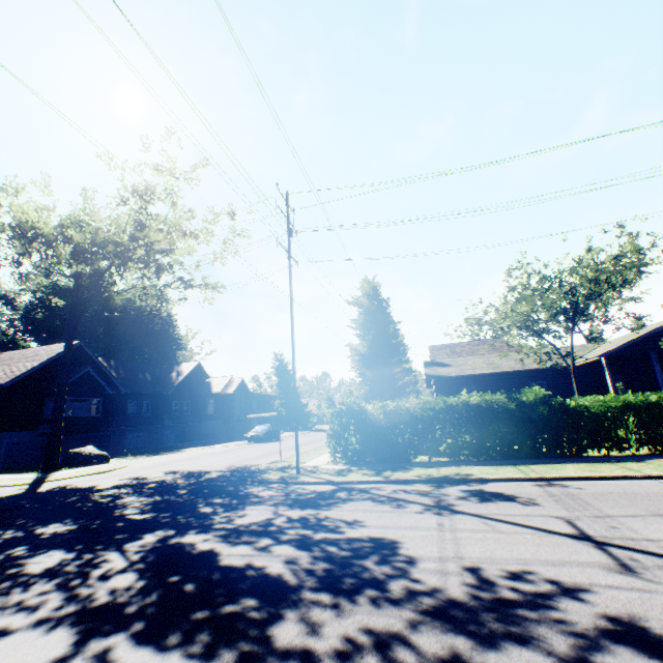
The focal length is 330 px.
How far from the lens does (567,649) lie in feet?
9.19

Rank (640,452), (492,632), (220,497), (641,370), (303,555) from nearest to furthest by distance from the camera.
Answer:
(492,632)
(303,555)
(220,497)
(640,452)
(641,370)

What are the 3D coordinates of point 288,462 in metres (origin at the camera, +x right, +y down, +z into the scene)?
(-2.00, 6.10, 15.42)

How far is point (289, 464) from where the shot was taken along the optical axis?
14.7 metres

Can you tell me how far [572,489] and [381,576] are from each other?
246 inches

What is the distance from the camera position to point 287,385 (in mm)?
59844

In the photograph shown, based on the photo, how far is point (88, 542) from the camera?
21.1 ft

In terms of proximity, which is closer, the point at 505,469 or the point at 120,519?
the point at 120,519

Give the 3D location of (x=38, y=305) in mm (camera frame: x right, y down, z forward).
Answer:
(-43396, -3917, 49156)

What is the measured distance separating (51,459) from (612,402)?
27575 millimetres

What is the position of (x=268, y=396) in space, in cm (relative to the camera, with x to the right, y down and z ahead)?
(-1247, 1288, 6594)

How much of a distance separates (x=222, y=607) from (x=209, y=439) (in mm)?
38626

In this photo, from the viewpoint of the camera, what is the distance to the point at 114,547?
19.9ft

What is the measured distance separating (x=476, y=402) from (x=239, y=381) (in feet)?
117

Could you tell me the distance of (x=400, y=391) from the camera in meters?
27.8

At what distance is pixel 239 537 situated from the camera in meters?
6.14

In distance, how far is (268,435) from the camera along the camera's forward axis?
32781 millimetres

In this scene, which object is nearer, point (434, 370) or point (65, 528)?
point (65, 528)

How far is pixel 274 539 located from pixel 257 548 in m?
0.43

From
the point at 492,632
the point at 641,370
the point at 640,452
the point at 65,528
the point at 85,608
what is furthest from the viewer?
the point at 641,370

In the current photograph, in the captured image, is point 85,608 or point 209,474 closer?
point 85,608

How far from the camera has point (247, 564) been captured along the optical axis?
4953 millimetres

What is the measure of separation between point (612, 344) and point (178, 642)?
2845cm
